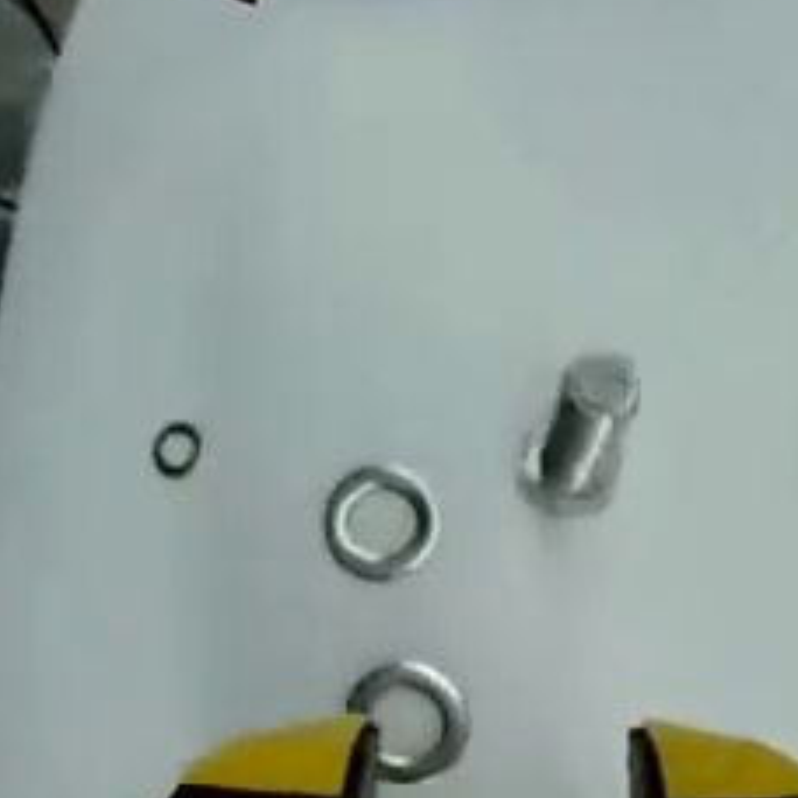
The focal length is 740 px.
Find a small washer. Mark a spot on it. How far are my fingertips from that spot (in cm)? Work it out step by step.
Where the fingertips would meet: at (493, 747), depth ≈ 12.5 cm
Small washer: at (369, 565), depth ≈ 21.9 cm
Ahead = object depth - fingertip depth = 21.9 - 12.5 = 9.4 cm
Right of the fingertips ≈ -3.5 cm
Down from the fingertips ≈ -1.4 cm
Total distance = √(ahead² + right² + down²) = √(9.4² + (-3.5)² + (-1.4)²) = 10.1 cm
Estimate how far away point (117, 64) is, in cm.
31.0
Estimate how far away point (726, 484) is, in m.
0.23
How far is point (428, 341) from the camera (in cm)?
25.1
